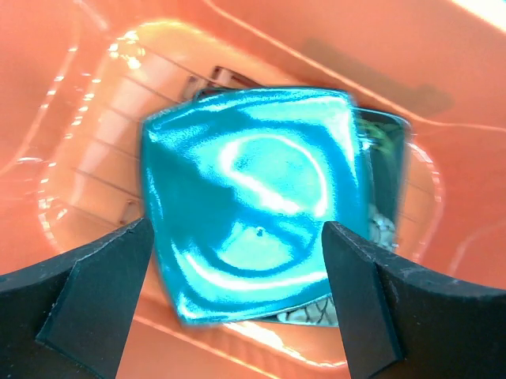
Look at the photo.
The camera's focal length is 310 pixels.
I'm wondering whether the dark teal plate at (253,197) is less wide than 25 cm.
[A] Yes
[B] No
Answer:
[A]
Can you estimate how far the black floral plate at (389,170) is from the dark teal plate at (253,197)?
[A] 9.2 cm
[B] 13.5 cm
Answer:
[B]
From where the camera stands, is the black floral plate at (389,170) or the dark teal plate at (253,197) closer?
[A] the black floral plate
[B] the dark teal plate
Answer:
[B]
